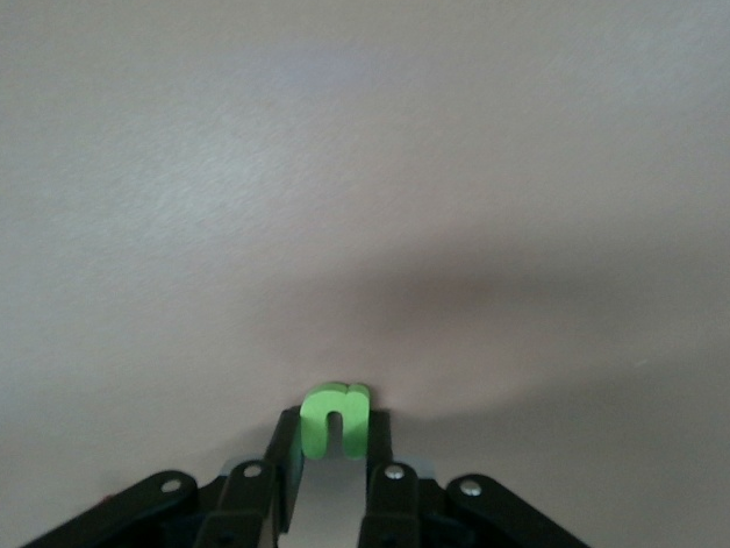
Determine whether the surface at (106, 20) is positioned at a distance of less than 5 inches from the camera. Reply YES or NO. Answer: NO.
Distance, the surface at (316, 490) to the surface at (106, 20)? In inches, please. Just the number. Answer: 7.1
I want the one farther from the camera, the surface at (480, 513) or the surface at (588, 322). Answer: surface at (588, 322)
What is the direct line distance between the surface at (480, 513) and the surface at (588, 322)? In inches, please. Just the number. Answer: 3.3
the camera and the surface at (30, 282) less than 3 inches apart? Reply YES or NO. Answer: NO.
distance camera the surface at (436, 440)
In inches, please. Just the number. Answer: 6.4
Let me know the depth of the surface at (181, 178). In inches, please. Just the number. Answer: 6.1
